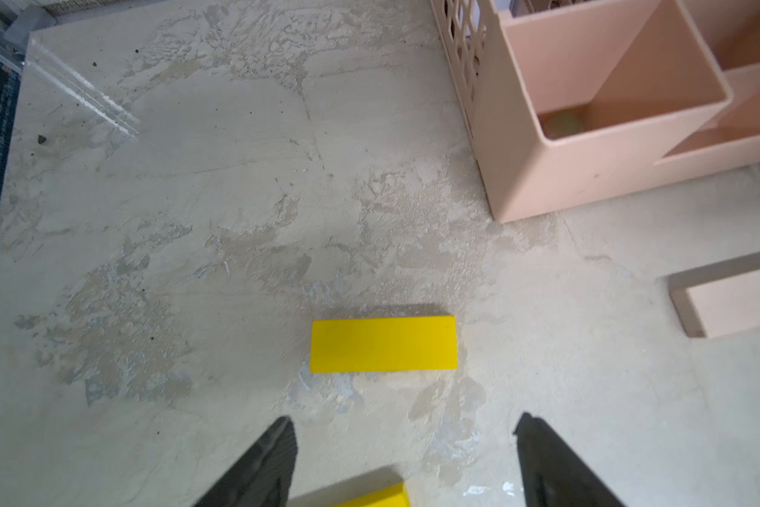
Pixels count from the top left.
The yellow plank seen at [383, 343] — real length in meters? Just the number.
0.091

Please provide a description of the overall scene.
The photo looks down on a pale, worn surface with patches of peeling or discoloration. Two yellow blocks, one of them only partly in view, and a pale pink block at the right lie on it, while a pink plastic organizer with open compartments occupies the upper right. Two dark gripper fingers extend into view from the bottom edge.

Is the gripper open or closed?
It is open.

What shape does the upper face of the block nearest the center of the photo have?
Its upper face is an elongated rectangle.

